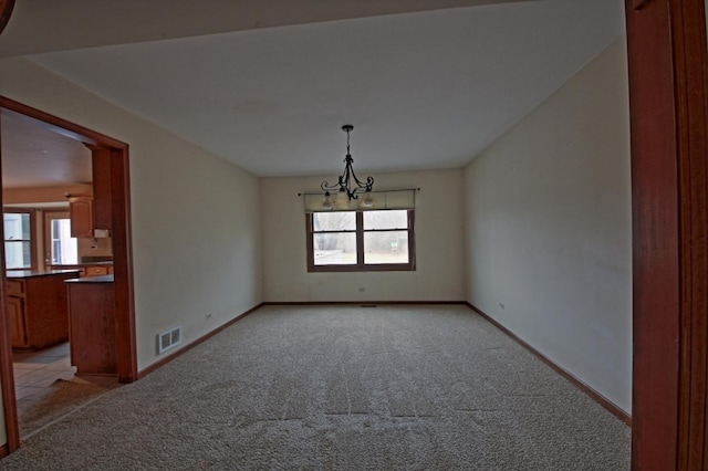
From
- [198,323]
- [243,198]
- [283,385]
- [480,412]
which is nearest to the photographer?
[480,412]

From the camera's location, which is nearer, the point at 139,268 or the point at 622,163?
the point at 622,163

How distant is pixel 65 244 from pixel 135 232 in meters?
6.26

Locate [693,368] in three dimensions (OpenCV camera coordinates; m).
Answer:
(0.55, 0.22, 0.52)

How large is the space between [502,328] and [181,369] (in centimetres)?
371

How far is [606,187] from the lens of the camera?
7.27 ft

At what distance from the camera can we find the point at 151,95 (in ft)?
8.55

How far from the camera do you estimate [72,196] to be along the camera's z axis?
572cm

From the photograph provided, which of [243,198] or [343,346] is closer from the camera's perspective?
[343,346]

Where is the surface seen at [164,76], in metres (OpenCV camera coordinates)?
(-1.36, -1.13, 2.30)

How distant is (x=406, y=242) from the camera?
5930 mm

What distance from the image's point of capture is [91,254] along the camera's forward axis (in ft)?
21.8

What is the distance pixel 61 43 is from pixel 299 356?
3.02 metres

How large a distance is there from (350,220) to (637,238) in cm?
549

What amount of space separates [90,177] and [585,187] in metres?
6.99

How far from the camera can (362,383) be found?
2.78 meters

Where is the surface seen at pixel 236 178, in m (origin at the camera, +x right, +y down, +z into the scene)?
(-1.86, -0.90, 5.11)

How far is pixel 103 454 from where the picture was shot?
6.38 feet

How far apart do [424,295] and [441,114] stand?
11.5ft

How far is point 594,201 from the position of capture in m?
2.35

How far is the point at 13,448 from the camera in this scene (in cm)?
198

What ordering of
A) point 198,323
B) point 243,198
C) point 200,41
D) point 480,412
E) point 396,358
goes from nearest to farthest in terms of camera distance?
point 200,41 → point 480,412 → point 396,358 → point 198,323 → point 243,198

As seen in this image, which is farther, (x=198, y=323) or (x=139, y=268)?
(x=198, y=323)
